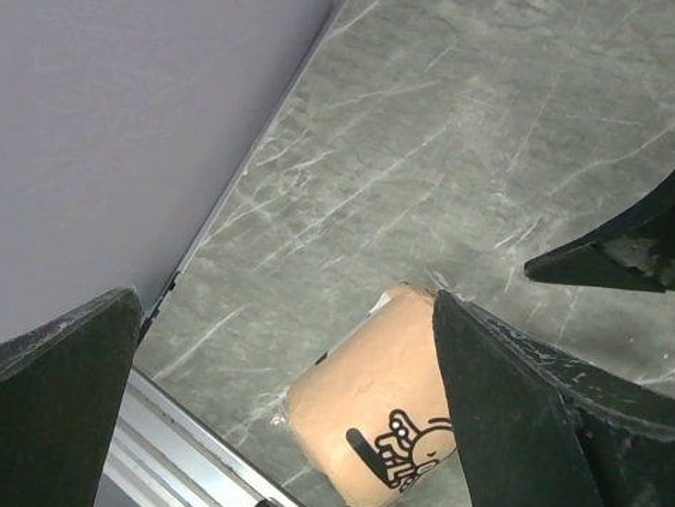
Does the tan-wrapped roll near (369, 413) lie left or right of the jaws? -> right
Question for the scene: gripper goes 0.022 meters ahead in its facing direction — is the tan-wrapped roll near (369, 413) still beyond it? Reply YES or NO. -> YES
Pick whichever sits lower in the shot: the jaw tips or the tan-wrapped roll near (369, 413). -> the tan-wrapped roll near (369, 413)
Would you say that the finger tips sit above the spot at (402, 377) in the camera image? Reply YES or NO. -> YES
